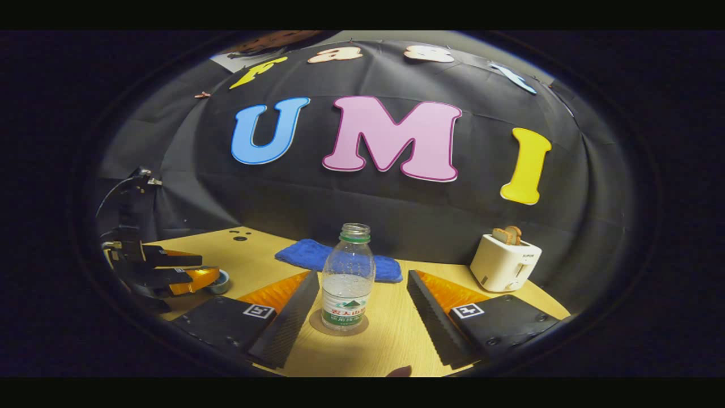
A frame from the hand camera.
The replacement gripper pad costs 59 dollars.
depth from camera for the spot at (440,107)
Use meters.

around 0.455 m

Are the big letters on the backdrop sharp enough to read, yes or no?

Yes

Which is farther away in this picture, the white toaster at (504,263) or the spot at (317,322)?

the white toaster

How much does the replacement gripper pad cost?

59 dollars

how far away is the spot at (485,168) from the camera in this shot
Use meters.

around 0.487 m

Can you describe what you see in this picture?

An open clear plastic bottle stands on a wooden table between two gripper fingers, with a blue cloth, a white toaster and a black backdrop with colourful letters behind it.

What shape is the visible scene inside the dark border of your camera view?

Roughly oval

